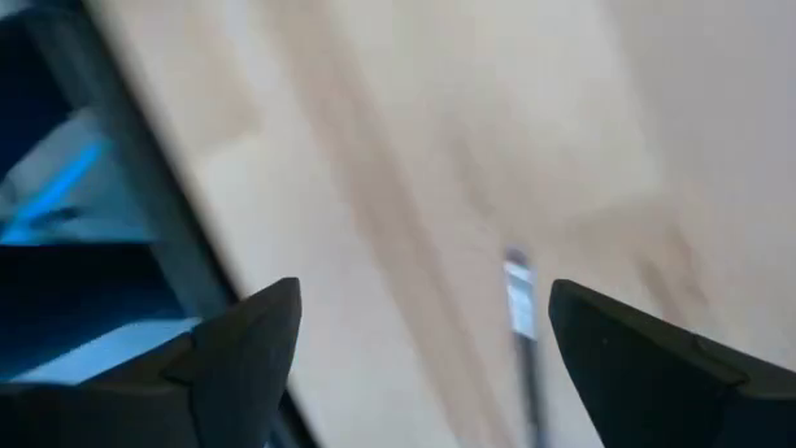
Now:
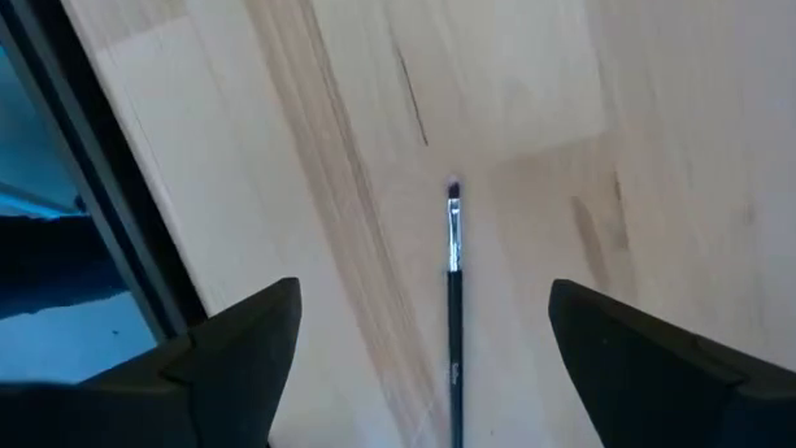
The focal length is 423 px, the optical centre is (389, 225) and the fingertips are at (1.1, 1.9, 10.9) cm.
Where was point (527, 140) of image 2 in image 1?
[584, 201]
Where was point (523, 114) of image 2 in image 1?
[577, 177]
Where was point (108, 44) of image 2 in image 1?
[198, 160]
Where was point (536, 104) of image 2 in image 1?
[588, 166]
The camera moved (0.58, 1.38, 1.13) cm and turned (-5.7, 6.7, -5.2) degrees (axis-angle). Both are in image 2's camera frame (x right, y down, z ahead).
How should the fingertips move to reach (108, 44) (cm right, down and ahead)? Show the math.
Same point in image 1: (198, 160)
Lens distortion: small
With the camera's turn undone = (198, 160) rotated by (5.7, -6.7, 5.2) degrees = (139, 89)
Parallax in y = 89 − 44 = 45 px
Pixels from centre = 89 − 225 = -136 px
Depth = (focal length × move down − pixels from centre × move ahead) / parallax = (423 × 1.38 − (-136) × 1.13) / 45 = (583.74 − (-153.68)) / 45 = 737.42 / 45 = 16.4 cm
Right of the camera ≈ -11.1 cm
Down from the camera ≈ -7.1 cm
From the fingertips = (right, down, depth) − fingertips = (-11.1, -7.1, 16.4) − (1.1, 1.9, 10.9) = (-12.2, -9.0, 5.5) cm
Between the fingers? no
